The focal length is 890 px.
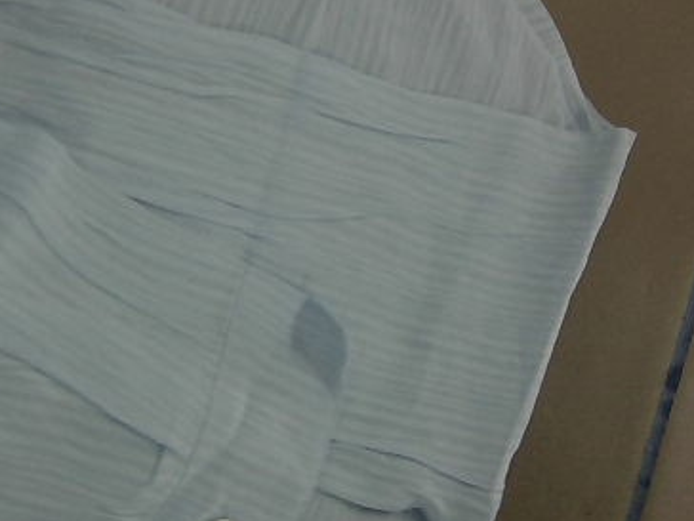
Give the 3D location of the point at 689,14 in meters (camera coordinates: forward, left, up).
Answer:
(0.461, -0.168, 0.122)

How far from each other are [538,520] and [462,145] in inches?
6.72

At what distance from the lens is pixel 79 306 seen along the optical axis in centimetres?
26.3

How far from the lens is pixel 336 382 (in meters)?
0.326

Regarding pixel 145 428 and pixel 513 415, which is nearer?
pixel 145 428

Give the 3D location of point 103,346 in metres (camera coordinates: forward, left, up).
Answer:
(0.267, 0.075, -0.027)

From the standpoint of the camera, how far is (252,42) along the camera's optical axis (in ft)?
0.994

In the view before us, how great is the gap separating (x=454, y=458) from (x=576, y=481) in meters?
0.093

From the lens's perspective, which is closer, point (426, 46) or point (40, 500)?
point (40, 500)

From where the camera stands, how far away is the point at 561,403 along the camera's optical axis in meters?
0.412

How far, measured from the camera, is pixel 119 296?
10.76 inches

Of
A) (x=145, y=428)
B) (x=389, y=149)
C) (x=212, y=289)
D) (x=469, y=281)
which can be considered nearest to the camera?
(x=145, y=428)

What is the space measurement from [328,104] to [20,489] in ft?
0.555

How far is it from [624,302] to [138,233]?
25.4cm

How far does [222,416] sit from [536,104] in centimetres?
19.8

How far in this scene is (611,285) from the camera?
431 mm

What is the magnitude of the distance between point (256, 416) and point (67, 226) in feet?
0.305

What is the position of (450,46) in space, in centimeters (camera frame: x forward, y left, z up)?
(36.1, -4.1, 8.5)

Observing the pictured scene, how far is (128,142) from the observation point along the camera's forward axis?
276 millimetres

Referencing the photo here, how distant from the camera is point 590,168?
402 mm

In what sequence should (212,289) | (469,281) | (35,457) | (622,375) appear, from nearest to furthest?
(35,457) < (212,289) < (469,281) < (622,375)

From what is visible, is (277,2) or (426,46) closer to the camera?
(277,2)

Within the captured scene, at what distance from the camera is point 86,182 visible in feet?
0.877
